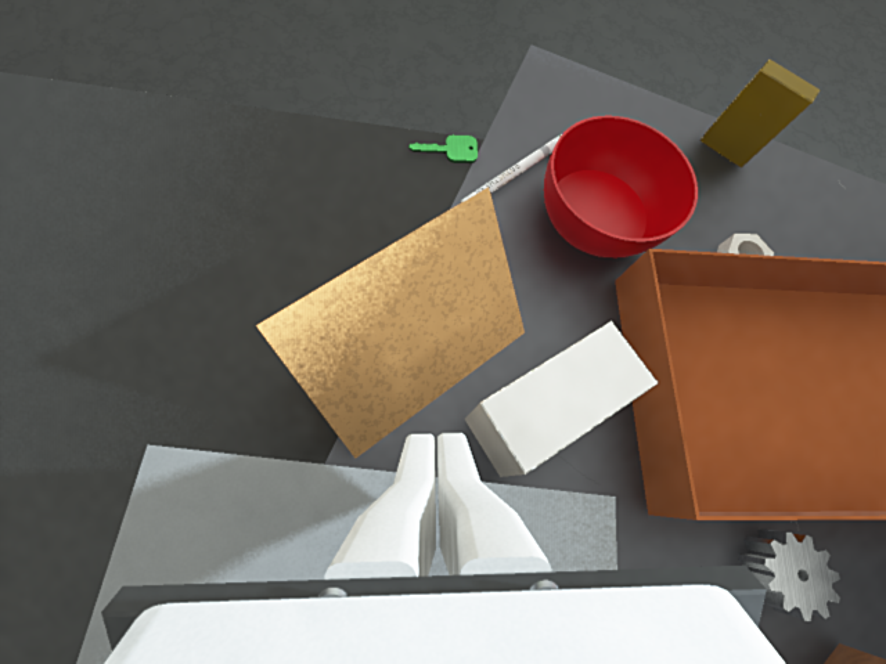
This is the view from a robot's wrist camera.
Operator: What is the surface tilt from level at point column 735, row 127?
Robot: 90°.
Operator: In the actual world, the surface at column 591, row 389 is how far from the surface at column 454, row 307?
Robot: 3.6 inches.
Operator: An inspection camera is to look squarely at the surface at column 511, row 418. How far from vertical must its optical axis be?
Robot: 0°.
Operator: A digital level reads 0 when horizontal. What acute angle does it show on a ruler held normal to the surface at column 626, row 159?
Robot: 23°.
